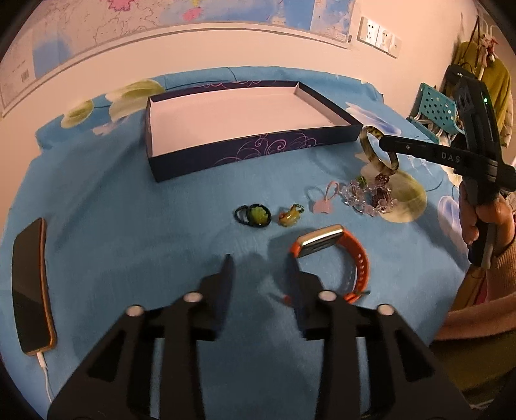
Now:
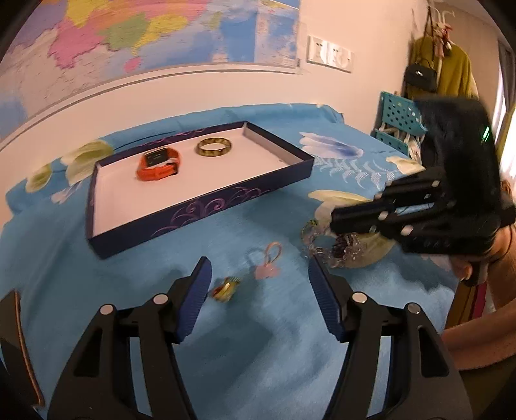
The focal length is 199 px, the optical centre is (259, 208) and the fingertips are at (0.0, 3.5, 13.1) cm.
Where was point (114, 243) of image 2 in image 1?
[174, 167]
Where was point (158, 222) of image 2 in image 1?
[224, 151]
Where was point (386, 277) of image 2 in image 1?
[415, 238]
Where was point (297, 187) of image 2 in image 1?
[345, 147]
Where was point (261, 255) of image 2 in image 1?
[318, 193]
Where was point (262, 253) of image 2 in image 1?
[319, 191]
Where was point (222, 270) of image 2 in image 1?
[284, 201]
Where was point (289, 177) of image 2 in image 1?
[340, 136]
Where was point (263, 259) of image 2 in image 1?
[322, 196]
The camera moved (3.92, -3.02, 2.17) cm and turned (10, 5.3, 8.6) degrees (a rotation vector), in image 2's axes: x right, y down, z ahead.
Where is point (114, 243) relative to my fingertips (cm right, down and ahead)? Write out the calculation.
Match in image 1: (174, 167)
Lens distortion: too large to triangulate
Estimated depth ~ 15.1 cm
Right of the camera ~ -13.8 cm
Down from the camera ~ 3.3 cm
From the fingertips = (right, down, depth) - fingertips = (-13.8, 3.3, 15.1) - (0.0, 3.5, 13.1) = (-13.8, -0.2, 2.0) cm
Between the fingers? no
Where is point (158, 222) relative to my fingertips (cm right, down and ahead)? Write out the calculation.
Match in image 1: (224, 151)
Lens distortion: too large to triangulate
Estimated depth ~ 17.3 cm
Right of the camera ~ -9.7 cm
Down from the camera ~ 1.4 cm
From the fingertips = (right, down, depth) - fingertips = (-9.7, 1.4, 17.3) - (0.0, 3.5, 13.1) = (-9.7, -2.1, 4.2) cm
Between the fingers? no
